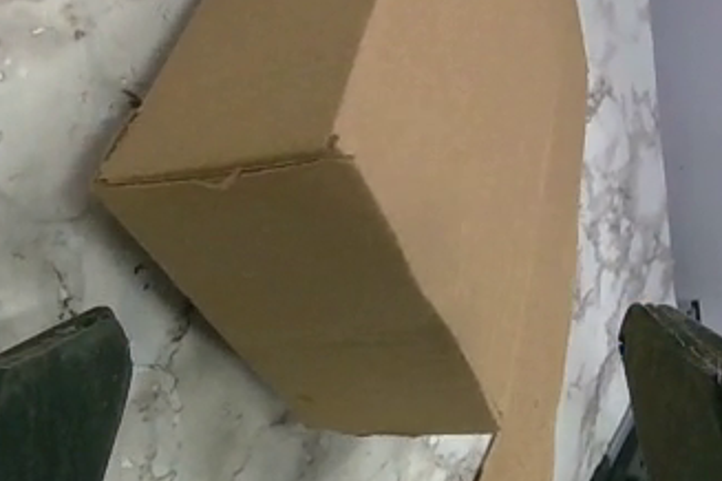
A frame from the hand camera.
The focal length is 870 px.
the plain brown cardboard paper box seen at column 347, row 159 distance along gripper axis	0.014 meters
the plain brown cardboard paper box left-right offset from the gripper axis	left by 0.004 meters
